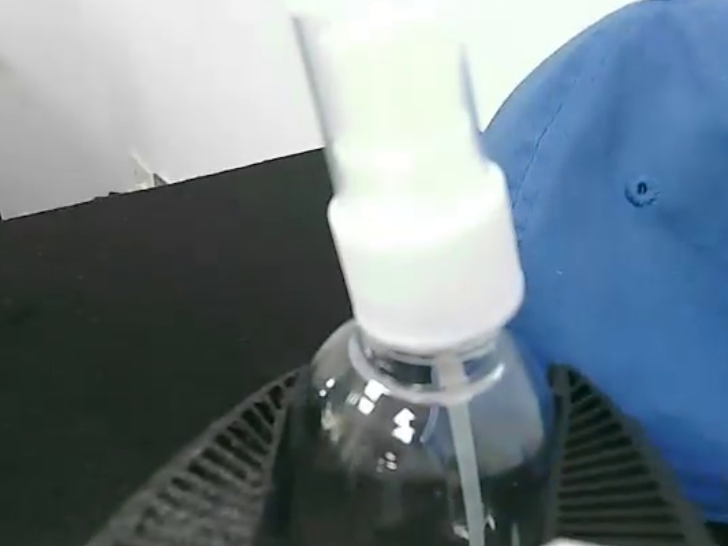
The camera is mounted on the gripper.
### Find the distance between the spot at x=623, y=150 and the camera. Give it in cm.
Around 16.0 centimeters

### Which one is less deep in the scene, the blue cap at x=693, y=201 or the spot at x=115, y=417?
The blue cap at x=693, y=201

### Say the depth of the spot at x=689, y=344. Give it in cm.
Around 14.5 centimeters

